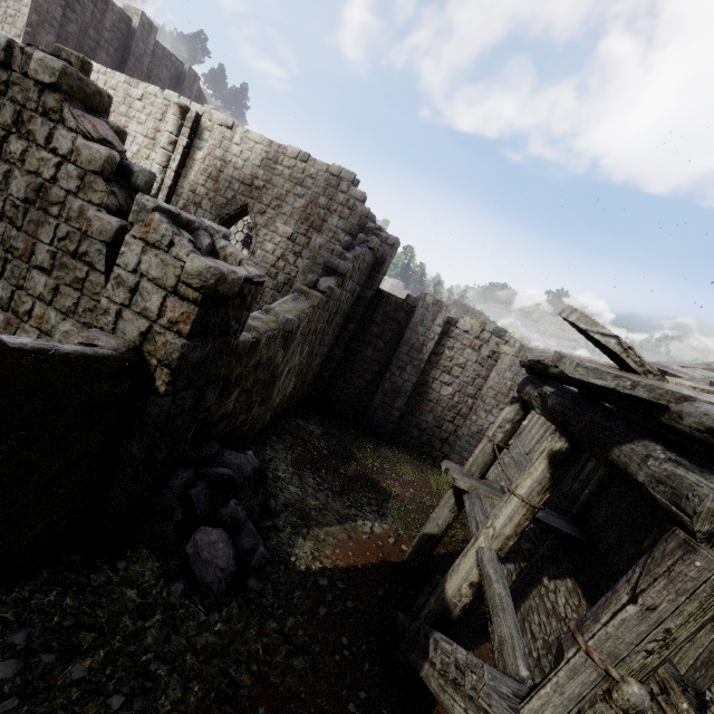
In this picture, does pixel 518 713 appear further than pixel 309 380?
No

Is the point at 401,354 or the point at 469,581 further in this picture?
the point at 401,354

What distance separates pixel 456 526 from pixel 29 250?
38.3 ft

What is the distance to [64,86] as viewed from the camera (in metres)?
4.94

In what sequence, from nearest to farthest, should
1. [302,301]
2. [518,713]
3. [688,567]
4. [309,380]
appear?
[688,567], [518,713], [302,301], [309,380]

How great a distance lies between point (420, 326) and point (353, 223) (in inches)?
192

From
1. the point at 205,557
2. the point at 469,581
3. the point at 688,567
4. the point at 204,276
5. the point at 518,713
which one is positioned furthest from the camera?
the point at 205,557

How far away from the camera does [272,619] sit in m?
5.32

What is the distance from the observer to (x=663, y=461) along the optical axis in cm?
284

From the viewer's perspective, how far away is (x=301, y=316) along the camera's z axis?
9406 millimetres

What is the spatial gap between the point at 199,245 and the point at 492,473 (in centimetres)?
1105

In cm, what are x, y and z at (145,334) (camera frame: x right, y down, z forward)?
(-273, -30, 462)

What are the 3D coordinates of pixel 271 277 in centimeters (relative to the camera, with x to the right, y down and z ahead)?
(-351, -328, 1470)

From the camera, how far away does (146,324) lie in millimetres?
4602

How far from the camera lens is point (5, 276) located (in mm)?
5441

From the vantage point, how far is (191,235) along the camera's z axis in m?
5.31

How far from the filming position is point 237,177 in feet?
48.3

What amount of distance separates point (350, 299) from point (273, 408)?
191 inches

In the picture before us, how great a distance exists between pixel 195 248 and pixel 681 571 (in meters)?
5.83

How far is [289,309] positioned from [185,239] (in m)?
4.61

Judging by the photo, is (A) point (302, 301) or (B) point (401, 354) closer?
(A) point (302, 301)

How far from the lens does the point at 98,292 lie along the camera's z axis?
5.14m

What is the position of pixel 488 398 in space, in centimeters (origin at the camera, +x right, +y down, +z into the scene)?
(564, 180, 1536)
